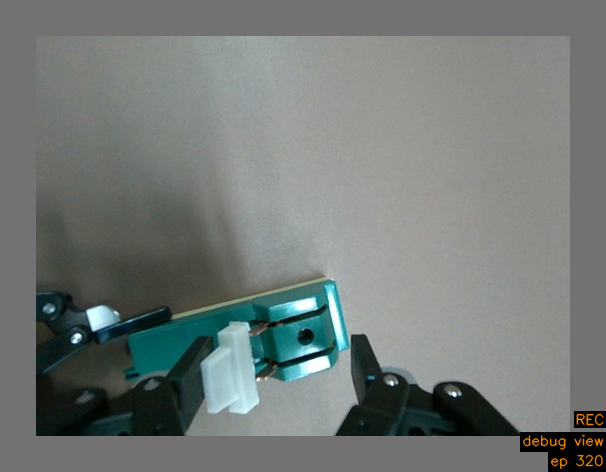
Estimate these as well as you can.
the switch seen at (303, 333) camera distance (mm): 178
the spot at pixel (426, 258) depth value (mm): 239
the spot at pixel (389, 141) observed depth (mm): 235
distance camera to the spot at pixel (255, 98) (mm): 215
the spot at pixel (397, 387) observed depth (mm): 108
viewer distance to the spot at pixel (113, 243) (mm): 194
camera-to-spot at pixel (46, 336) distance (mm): 184
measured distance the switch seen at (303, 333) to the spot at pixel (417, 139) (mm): 164
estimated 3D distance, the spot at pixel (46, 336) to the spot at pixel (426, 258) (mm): 248
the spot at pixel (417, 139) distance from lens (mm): 240
